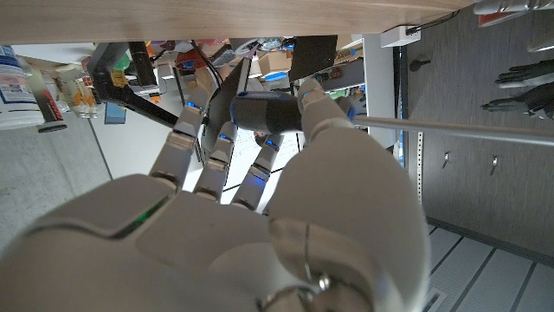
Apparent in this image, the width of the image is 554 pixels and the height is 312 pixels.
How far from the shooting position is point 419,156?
1.915m

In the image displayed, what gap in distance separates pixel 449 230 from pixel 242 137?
2.230 metres

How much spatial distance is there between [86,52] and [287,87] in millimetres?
1928

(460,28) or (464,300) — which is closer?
(464,300)

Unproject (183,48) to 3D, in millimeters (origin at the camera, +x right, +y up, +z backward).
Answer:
(-346, 399, -742)

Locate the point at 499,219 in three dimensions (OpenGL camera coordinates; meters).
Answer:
(1.864, -0.448, -1.576)

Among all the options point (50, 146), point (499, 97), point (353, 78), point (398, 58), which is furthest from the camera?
point (353, 78)

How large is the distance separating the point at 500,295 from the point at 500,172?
82.5cm

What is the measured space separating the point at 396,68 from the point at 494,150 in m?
0.980

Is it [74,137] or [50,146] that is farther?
[74,137]

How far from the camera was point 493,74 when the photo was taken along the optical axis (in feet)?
4.627

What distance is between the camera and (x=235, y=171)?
2095mm

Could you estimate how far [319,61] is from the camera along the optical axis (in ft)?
2.498

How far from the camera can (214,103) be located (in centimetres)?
77.0

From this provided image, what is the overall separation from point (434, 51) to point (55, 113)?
2458mm

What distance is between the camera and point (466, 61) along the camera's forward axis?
1500mm

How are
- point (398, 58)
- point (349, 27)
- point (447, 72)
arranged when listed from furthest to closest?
point (398, 58) > point (447, 72) > point (349, 27)

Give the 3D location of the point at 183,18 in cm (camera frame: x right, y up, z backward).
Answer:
(-15.8, 22.9, -33.5)

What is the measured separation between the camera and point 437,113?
1.736m

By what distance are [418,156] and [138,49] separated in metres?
2.314

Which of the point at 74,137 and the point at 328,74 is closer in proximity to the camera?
the point at 74,137

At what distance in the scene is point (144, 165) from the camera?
185.2 centimetres

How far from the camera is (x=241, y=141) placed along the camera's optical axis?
207.2cm
